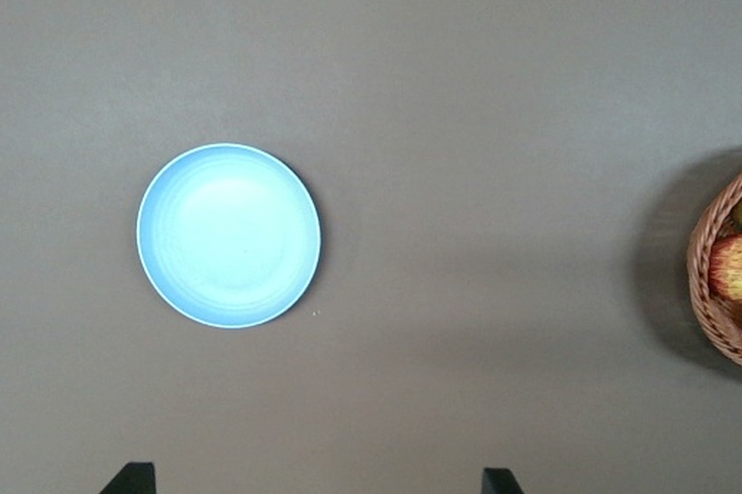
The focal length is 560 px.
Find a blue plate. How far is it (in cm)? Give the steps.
Pixel: (230, 236)
Edge pixels: (136, 235), (320, 235)
Size in pixels = 320 − 136 = 184 px
Physical size ≈ 19.9 cm
Distance = focal length × physical size ÷ size in pixels = 560 × 19.9 ÷ 184 = 60.6 cm
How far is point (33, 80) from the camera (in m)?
0.59
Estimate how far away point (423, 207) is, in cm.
60.9
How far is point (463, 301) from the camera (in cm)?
62.8
